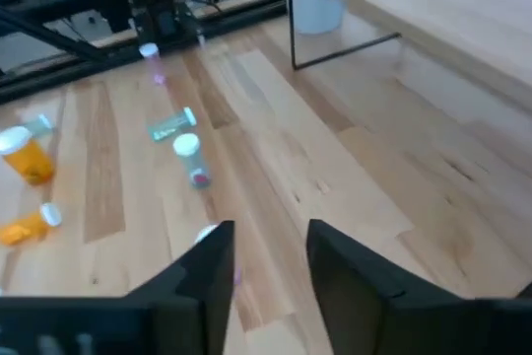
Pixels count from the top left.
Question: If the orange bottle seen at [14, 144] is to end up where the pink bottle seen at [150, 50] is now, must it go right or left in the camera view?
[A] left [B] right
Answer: [B]

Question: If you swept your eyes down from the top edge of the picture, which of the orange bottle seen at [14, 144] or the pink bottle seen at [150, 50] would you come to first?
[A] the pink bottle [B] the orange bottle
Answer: [A]

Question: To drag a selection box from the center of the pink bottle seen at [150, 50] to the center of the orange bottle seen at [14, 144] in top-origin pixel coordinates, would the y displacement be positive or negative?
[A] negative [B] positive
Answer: [B]

